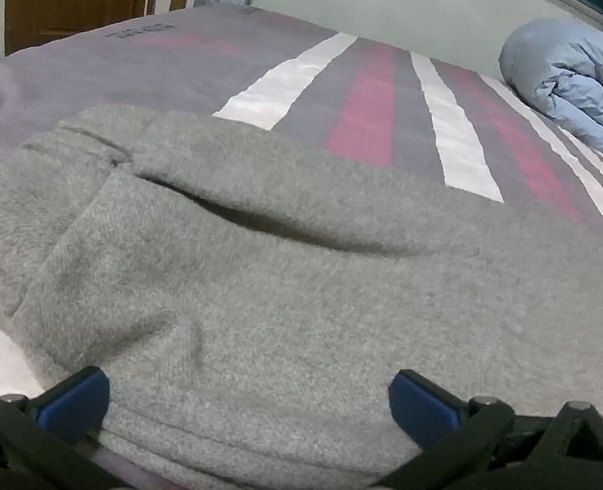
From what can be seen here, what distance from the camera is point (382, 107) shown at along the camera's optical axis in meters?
0.46

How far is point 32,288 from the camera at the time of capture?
12.2cm

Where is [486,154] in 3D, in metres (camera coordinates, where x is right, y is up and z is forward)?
(0.194, 0.096, 0.417)

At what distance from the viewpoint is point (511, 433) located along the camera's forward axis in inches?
3.29

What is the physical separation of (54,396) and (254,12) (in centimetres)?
116.4

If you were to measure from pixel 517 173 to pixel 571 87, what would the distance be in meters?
0.53

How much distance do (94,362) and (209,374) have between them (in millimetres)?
38

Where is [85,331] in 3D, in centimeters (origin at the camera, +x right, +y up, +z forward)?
(-6.8, -2.7, 12.4)

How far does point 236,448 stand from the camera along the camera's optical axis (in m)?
0.11

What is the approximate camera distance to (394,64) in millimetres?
778

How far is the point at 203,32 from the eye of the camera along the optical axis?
0.65m

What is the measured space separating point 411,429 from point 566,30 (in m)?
0.97

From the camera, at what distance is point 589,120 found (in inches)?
28.62

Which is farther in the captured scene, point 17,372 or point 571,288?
point 571,288

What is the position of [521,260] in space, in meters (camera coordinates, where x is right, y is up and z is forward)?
(0.132, -0.007, 0.237)

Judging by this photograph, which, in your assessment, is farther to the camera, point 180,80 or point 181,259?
point 180,80

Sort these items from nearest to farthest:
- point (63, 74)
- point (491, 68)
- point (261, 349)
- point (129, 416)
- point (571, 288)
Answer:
point (129, 416) < point (261, 349) < point (571, 288) < point (63, 74) < point (491, 68)

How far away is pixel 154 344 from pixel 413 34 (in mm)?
1663

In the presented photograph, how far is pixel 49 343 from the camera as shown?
0.12m

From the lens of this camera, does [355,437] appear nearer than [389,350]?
Yes

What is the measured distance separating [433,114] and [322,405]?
44.2 centimetres

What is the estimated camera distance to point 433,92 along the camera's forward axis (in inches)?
24.22

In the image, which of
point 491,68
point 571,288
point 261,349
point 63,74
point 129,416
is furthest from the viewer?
point 491,68
